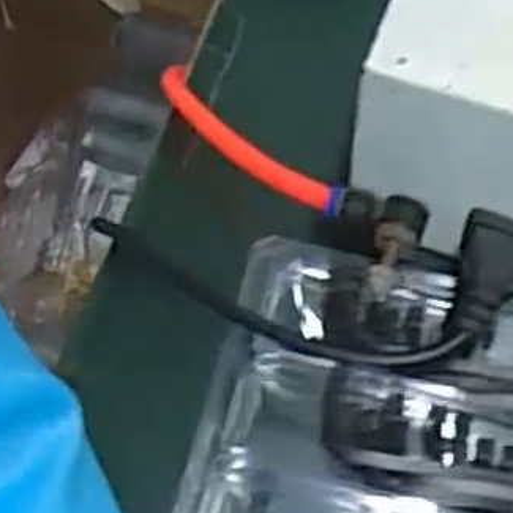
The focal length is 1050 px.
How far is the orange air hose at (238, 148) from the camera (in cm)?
43.7
